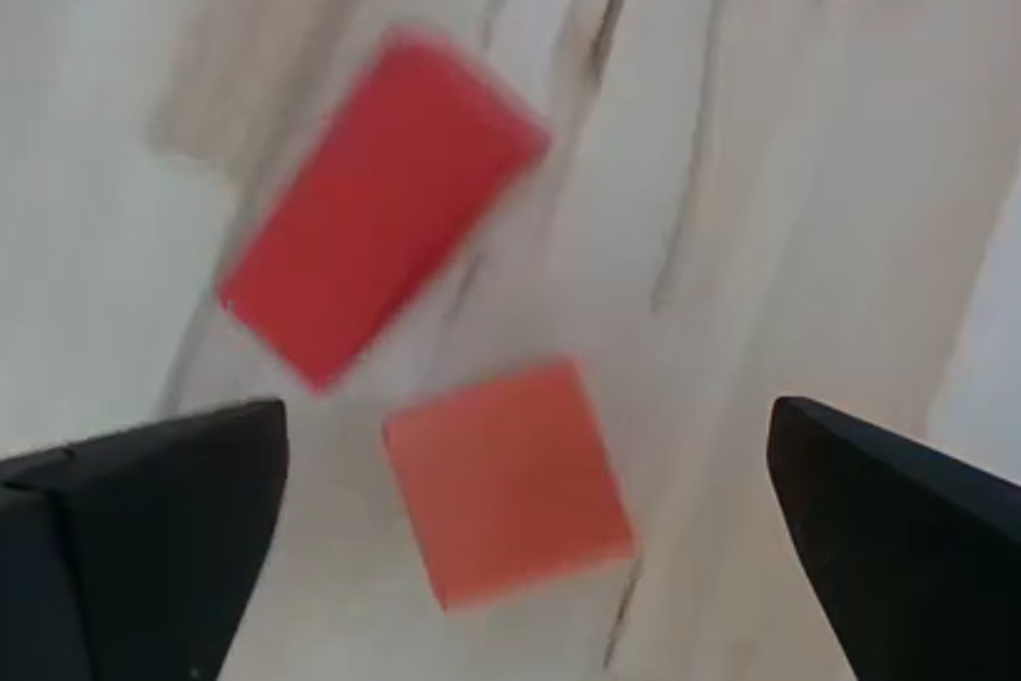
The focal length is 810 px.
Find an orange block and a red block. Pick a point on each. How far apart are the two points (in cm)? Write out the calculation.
Orange block: pixel (493, 447), depth ≈ 11.5 cm
Red block: pixel (428, 143), depth ≈ 13.0 cm
Offset across the image ≈ 4.7 cm
Depth offset = 13.0 − 11.5 = 1.5 cm
Total distance = √(offset across the image² + depth offset²) = √(4.7² + 1.5²) = 4.9 cm
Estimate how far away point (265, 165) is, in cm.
15.2
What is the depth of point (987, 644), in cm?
6.8
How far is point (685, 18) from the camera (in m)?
0.150
